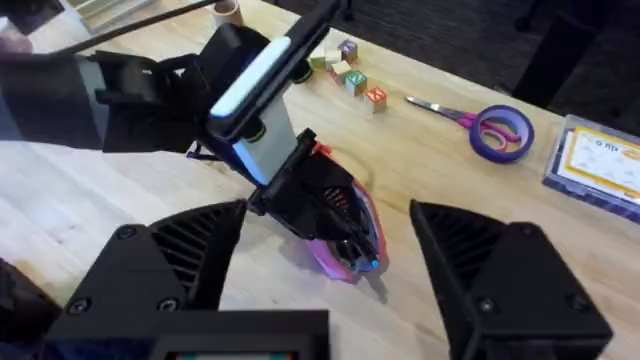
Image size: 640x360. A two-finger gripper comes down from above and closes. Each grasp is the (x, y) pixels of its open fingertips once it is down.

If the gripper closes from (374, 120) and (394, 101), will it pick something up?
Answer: No

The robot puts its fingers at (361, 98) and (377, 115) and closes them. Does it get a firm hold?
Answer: Yes

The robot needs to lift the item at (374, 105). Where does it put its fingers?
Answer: [[368, 112], [388, 103]]

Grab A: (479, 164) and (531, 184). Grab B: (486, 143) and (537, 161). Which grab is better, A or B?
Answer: B

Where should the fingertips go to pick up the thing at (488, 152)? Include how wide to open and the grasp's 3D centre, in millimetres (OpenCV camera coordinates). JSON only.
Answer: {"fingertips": [[458, 125], [488, 138]], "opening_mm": 54, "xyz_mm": [257, -74, 631]}

